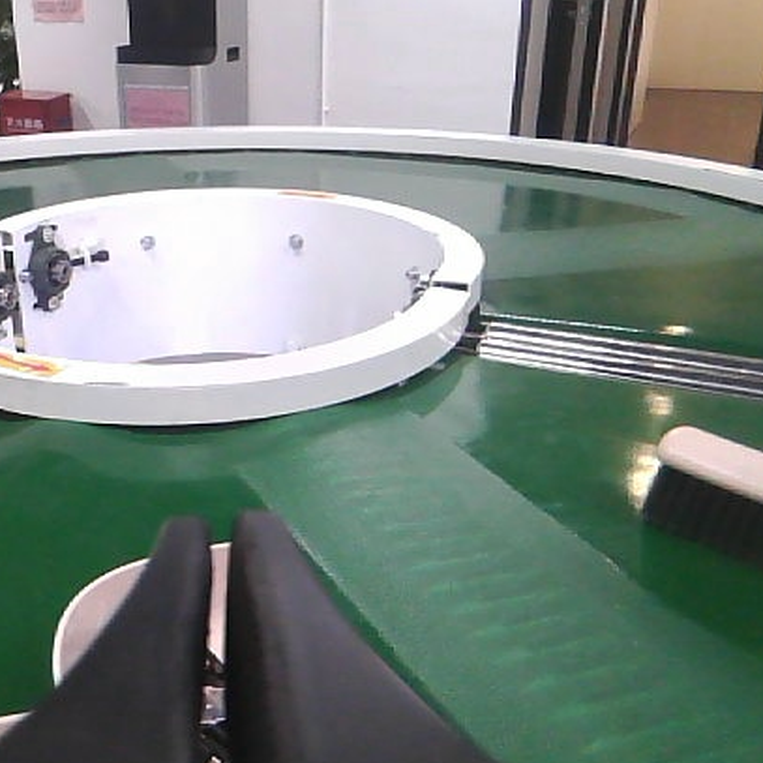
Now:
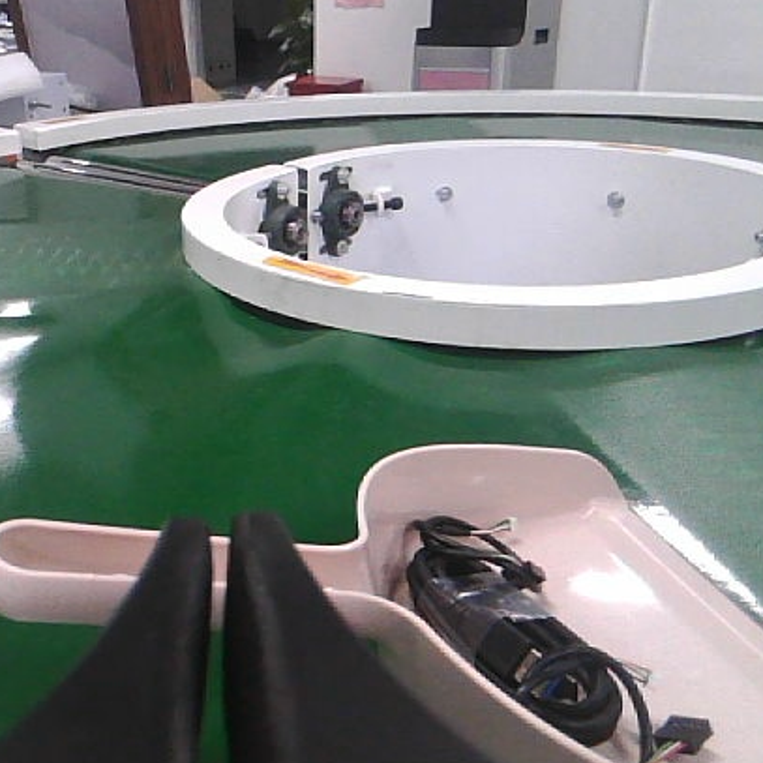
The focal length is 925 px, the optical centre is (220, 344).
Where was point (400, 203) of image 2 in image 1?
[106, 255]
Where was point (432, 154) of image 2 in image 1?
[131, 206]
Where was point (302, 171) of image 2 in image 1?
[6, 234]
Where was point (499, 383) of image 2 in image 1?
[195, 460]
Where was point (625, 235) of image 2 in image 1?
[306, 273]
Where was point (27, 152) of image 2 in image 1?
out of view
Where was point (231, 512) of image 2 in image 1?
out of view
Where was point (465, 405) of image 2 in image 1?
[166, 489]
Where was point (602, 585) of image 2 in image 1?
hidden
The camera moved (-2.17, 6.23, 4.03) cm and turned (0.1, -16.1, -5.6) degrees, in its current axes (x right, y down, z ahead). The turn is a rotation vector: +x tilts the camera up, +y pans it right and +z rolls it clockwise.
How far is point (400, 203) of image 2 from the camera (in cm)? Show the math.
In image 1: (106, 255)
Lens distortion: small
Without the rotation = (106, 255) rotated by (-0.1, 16.1, 5.6) degrees = (377, 258)
Disparity in y = 258 - 203 = 55 px
Pixels from centre = 258 - 344 = -86 px
Depth = (focal length · move down - pixels from centre · move ahead) / disparity = (925 · 6.23 - (-86) · 4.03) / 55 = (5762.75 - (-346.58)) / 55 = 6109.33 / 55 = 111.1 cm
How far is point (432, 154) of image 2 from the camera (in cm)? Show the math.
In image 1: (131, 206)
Lens distortion: small
Without the rotation = (131, 206) rotated by (-0.1, 16.1, 5.6) degrees = (407, 210)
Disparity in y = 210 - 154 = 56 px
Pixels from centre = 210 - 344 = -134 px
Depth = (focal length · move down - pixels from centre · move ahead) / disparity = (925 · 6.23 - (-134) · 4.03) / 56 = (5762.75 - (-540.02)) / 56 = 6302.77 / 56 = 112.5 cm
